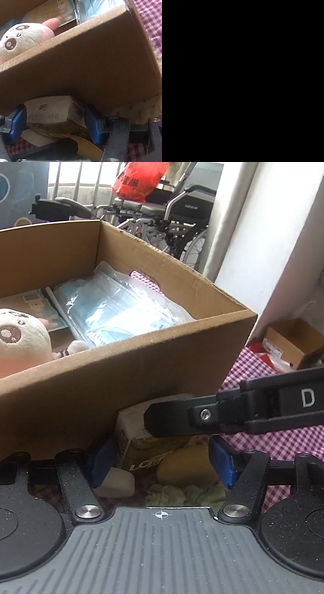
- What is the Euclidean distance between the brown tissue pack seen at (49, 112) and pixel (133, 31)? Give it in centimetres.
- My estimate is 8.1 cm.
- What is the Euclidean distance between the cardboard box seen at (57, 72) and pixel (53, 24)? Give it in centimetres.
- My estimate is 16.5 cm.
- What is the Euclidean distance between pixel (32, 99) and pixel (20, 74)? Give it in centimetres.
- My estimate is 2.5 cm.
- What is the Euclidean distance between pixel (66, 48) and pixel (83, 57)? Give it in centimetres.
- My estimate is 1.4 cm.
- Pixel (83, 57) vs pixel (32, 99), which is nearer the lens?
- That's pixel (83, 57).
